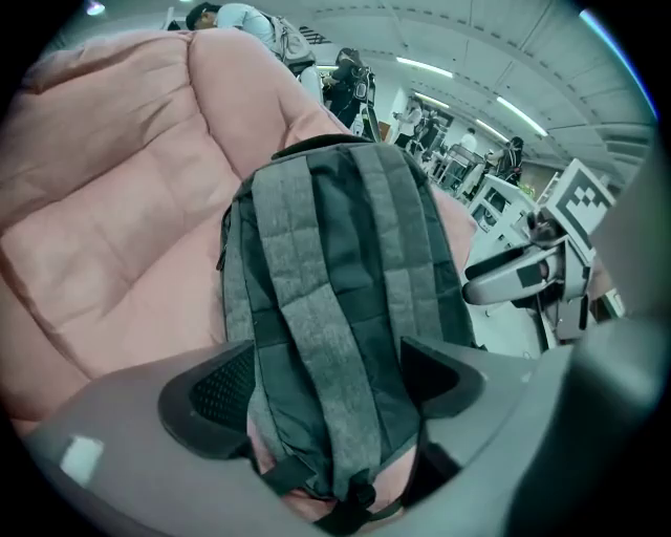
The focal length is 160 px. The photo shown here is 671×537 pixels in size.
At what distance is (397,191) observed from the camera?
0.178 metres

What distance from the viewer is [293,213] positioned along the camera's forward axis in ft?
0.518

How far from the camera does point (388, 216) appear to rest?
18.1 centimetres

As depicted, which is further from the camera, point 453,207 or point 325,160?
point 453,207

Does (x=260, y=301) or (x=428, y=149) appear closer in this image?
(x=260, y=301)

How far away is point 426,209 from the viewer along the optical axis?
0.205 meters

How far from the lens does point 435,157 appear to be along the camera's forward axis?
319.7 centimetres

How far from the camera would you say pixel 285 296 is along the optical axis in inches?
5.98

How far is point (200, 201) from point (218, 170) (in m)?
0.059

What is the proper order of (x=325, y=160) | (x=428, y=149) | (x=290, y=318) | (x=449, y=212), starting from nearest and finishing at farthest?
(x=290, y=318)
(x=325, y=160)
(x=449, y=212)
(x=428, y=149)

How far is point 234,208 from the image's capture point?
169mm

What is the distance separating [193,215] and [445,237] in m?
0.354

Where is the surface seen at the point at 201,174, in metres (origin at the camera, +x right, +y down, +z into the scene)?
(-0.185, -0.130, 0.168)

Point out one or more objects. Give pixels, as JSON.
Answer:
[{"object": "backpack", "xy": [336, 294]}]

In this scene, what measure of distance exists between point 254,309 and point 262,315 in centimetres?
1.0

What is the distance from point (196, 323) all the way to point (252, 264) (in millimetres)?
105

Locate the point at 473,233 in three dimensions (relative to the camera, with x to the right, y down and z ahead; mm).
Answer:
(282, -65, 251)

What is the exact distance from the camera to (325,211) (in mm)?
174
